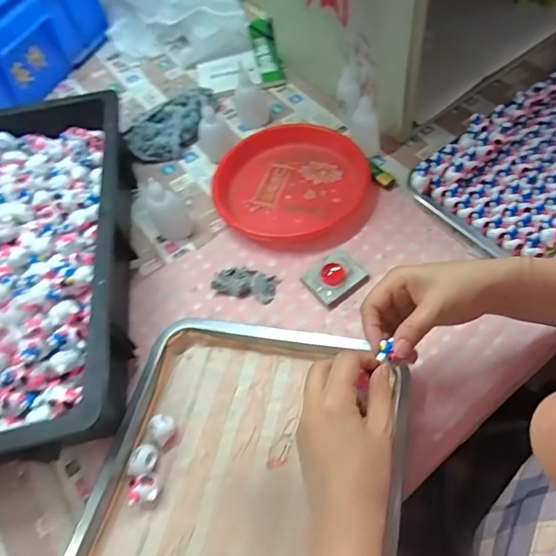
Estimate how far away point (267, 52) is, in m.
0.717
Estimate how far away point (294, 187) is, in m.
0.542
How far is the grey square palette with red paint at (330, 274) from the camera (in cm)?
49.0
